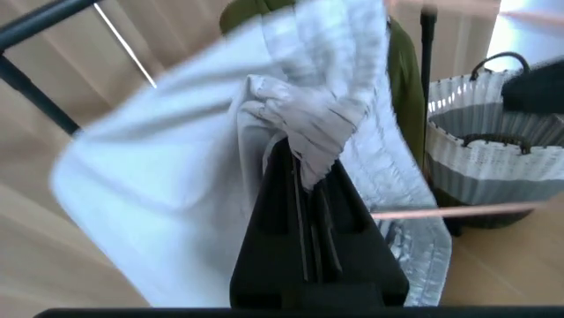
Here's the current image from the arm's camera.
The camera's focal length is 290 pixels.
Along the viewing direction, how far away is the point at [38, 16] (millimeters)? The point at [38, 16] sits about 378 mm away.
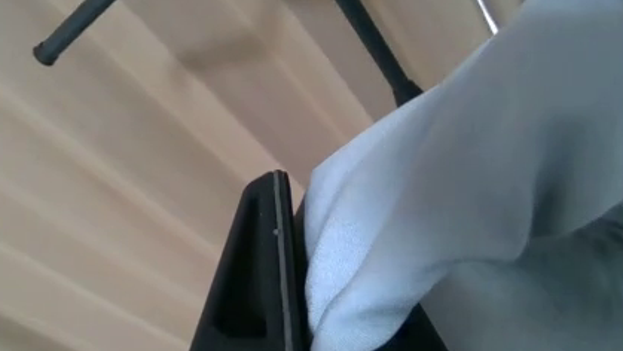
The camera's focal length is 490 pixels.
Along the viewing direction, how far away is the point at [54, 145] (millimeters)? The point at [54, 145] sits about 737 mm away.
